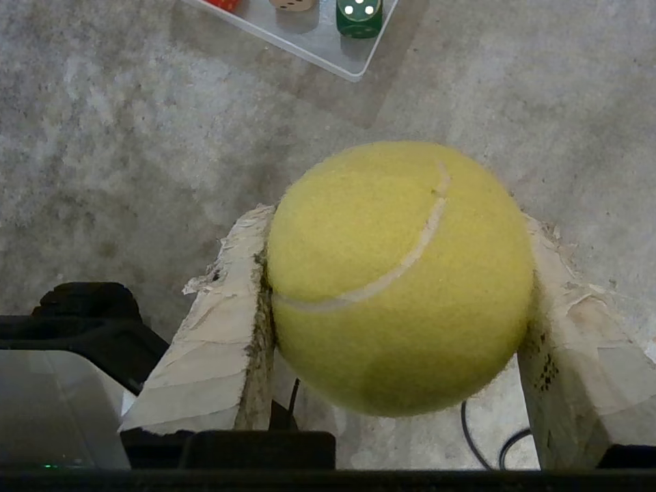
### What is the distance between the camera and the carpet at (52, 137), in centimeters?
57.1 centimeters, roughly.

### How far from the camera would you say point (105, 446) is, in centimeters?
Point (105, 446) sits about 33.7 centimeters away.

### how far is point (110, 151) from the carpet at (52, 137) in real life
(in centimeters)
It's about 7.7 centimeters.

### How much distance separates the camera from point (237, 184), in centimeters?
I'd say 55.6 centimeters.

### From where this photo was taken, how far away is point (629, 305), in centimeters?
53.0 centimeters.

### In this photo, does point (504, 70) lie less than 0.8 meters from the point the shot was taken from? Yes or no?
yes

